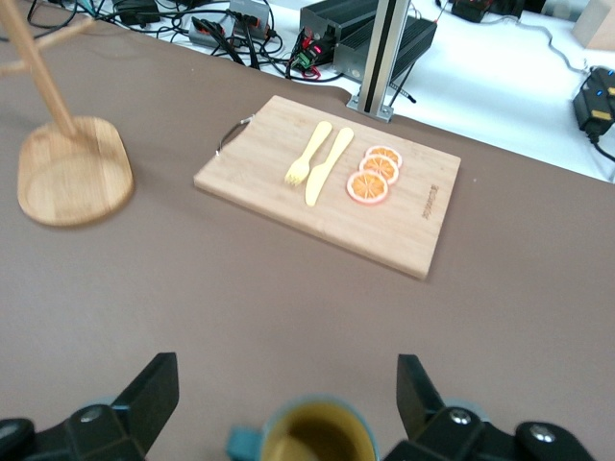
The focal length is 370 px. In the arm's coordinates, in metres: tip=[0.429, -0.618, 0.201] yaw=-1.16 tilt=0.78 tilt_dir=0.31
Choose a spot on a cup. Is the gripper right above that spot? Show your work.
Cup: at (314, 427)
Where the gripper would land: (280, 434)
Error right in the image ~ 0.025 m
Error up in the image ~ 0.004 m
Image right, in the arm's axes = (cos(yaw), sin(yaw)) = (cos(-1.16), sin(-1.16)) = (0.399, -0.917)
Image up, in the arm's axes = (-sin(yaw), cos(yaw)) = (0.917, 0.399)
Move = error right * image right + error up * image up = 0.025 * (0.399, -0.917) + 0.004 * (0.917, 0.399) = (0.014, -0.021) m
Goal = tip + move = (0.429, -0.618) + (0.014, -0.021) = (0.443, -0.639) m
Distance to move = sqrt(0.014**2 + (-0.021)**2) = 0.025 m
Lined up (within 0.02 m)? 0.025 >= 0.02, so no
